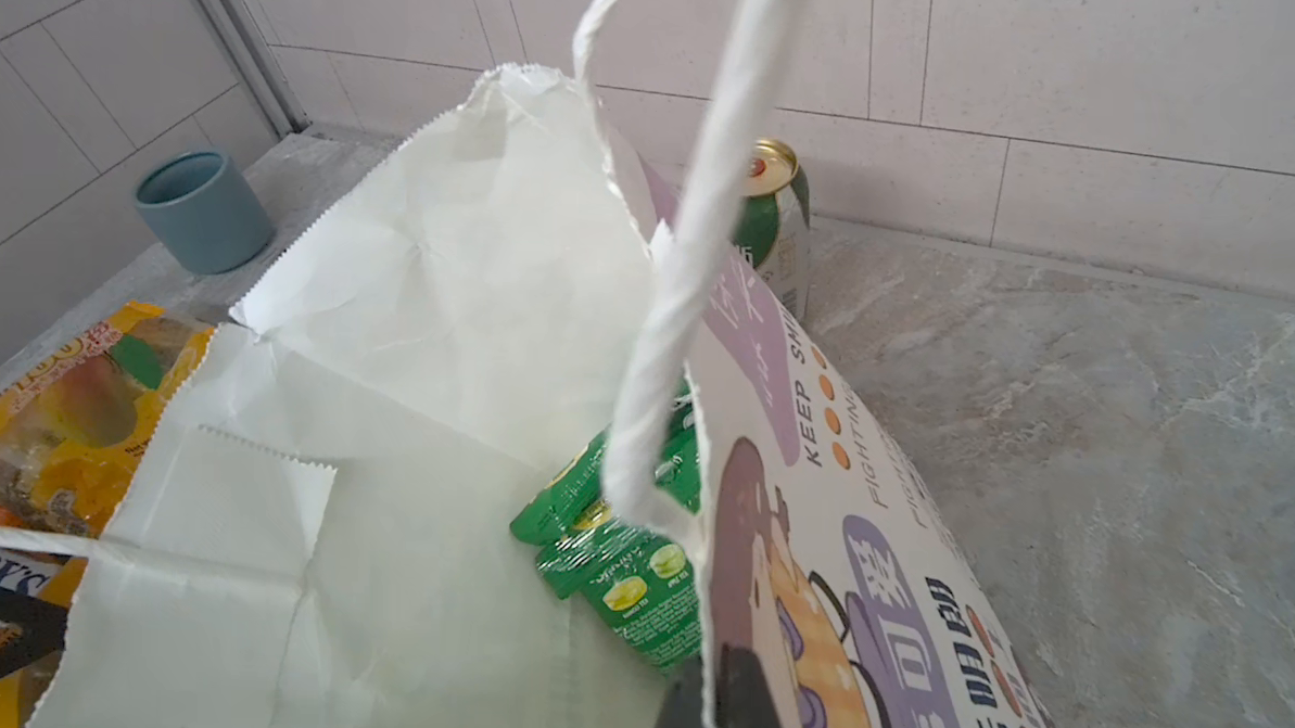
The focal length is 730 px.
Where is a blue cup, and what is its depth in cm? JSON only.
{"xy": [199, 205], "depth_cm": 57.8}
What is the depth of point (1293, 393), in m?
0.421
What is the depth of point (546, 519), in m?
0.276
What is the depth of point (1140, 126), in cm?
45.8
